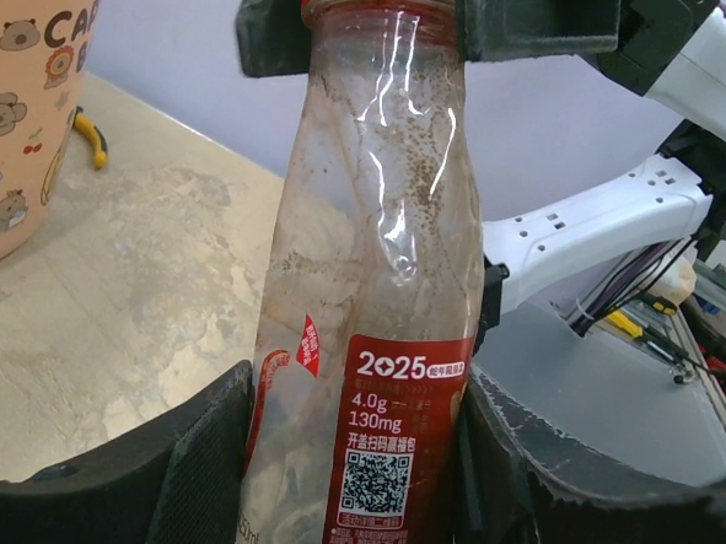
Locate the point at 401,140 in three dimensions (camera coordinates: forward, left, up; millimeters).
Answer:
(106, -8, 26)

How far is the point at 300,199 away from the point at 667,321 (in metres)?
0.980

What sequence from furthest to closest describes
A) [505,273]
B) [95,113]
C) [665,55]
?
1. [95,113]
2. [505,273]
3. [665,55]

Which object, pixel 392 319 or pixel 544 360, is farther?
pixel 544 360

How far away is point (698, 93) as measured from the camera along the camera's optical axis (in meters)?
0.331

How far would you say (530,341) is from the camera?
2.131ft

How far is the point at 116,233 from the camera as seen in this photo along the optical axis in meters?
0.471

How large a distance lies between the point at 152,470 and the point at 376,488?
0.155ft

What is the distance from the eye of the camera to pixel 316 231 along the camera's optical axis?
0.360ft

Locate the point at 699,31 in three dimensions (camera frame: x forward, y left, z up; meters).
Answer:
(0.292, -0.193, 0.138)

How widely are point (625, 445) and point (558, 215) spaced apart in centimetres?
32.3

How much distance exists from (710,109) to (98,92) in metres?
0.619

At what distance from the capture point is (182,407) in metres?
0.103

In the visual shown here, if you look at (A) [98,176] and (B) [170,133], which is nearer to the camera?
(A) [98,176]

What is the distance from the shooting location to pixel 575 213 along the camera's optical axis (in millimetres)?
416

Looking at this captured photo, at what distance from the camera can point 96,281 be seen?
0.421m

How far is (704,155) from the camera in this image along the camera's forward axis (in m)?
0.420

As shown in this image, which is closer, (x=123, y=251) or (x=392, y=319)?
(x=392, y=319)

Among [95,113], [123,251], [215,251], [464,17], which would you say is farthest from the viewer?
[95,113]

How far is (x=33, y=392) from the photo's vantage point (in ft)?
1.101

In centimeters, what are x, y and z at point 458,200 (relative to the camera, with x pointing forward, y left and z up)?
(10.9, -2.0, 1.5)

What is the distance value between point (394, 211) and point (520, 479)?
5.4 centimetres

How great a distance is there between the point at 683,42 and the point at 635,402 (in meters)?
0.503
